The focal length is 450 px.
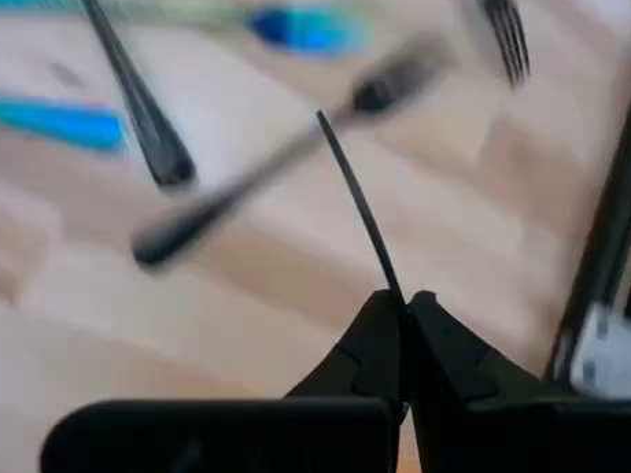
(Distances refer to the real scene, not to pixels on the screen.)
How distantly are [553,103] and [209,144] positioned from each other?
0.801 feet

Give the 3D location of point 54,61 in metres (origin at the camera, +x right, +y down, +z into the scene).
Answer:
(-0.124, -0.084, 0.222)

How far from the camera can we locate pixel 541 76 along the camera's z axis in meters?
0.30

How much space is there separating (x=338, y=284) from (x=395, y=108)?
0.374ft

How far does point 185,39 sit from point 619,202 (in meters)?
0.31

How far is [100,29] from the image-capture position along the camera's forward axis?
0.23 meters

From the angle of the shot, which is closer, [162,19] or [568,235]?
[162,19]

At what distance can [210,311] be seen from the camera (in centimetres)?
23.3

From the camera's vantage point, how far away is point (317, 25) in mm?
259

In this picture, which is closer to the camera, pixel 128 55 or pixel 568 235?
pixel 128 55

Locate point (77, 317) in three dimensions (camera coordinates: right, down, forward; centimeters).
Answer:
(-11.1, 3.8, 21.7)

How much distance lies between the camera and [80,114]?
22.1 cm

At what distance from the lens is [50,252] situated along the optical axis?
0.708 ft

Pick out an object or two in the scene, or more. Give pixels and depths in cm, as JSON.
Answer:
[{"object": "dark fork", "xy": [355, 203], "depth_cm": 25.9}]

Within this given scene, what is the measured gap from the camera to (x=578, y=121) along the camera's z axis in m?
0.31

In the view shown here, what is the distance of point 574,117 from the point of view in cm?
31.1

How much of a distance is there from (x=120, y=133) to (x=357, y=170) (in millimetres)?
126
